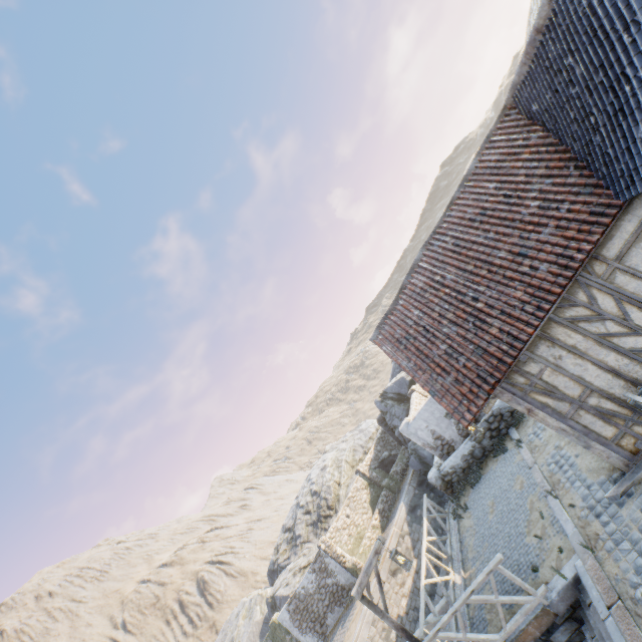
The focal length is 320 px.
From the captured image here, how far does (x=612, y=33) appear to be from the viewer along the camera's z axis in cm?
479

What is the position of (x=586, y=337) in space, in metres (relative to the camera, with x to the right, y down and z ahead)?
(5.33, 0.33, 6.45)

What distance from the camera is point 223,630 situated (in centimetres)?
2883

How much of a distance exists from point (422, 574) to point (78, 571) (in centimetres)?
9473

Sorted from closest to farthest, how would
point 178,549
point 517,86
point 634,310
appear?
point 634,310
point 517,86
point 178,549

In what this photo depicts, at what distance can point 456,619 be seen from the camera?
8.69 meters

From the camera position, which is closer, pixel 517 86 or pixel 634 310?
pixel 634 310

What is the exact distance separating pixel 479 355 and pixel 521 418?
6526mm

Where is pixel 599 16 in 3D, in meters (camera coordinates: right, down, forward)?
(4.29, -4.69, 4.94)

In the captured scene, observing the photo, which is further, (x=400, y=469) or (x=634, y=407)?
(x=400, y=469)

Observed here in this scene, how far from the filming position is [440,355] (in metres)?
8.26

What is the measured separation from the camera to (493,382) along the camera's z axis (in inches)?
272

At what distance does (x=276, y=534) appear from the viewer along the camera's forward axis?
180ft

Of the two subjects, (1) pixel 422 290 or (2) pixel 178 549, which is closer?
(1) pixel 422 290

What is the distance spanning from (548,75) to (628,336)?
5.61m

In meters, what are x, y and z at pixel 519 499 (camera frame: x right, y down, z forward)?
(5.78, 5.19, 9.36)

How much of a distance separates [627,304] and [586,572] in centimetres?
515

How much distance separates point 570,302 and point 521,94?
562 cm

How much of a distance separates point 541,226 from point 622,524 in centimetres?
605

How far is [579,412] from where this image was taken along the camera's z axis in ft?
21.6

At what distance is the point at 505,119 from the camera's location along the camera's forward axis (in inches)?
351

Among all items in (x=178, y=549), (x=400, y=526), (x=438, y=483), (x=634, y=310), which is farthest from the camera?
(x=178, y=549)

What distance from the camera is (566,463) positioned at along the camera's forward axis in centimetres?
832
